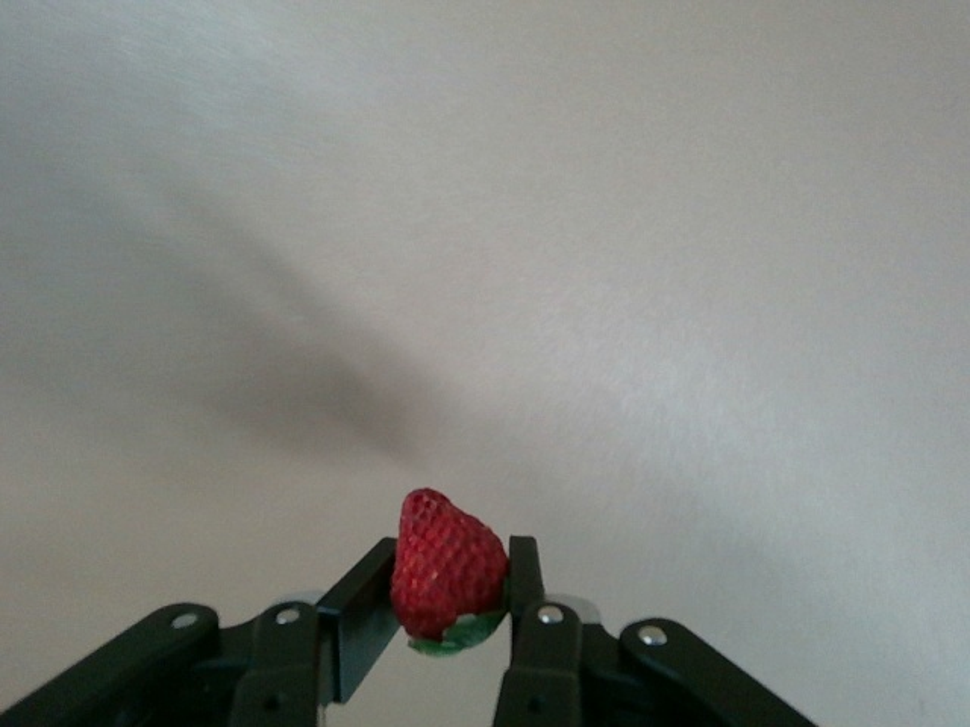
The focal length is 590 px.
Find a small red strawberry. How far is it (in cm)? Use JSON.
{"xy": [449, 561], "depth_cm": 13.6}
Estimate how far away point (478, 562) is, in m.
0.138
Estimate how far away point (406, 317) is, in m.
0.219
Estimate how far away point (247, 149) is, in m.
0.202
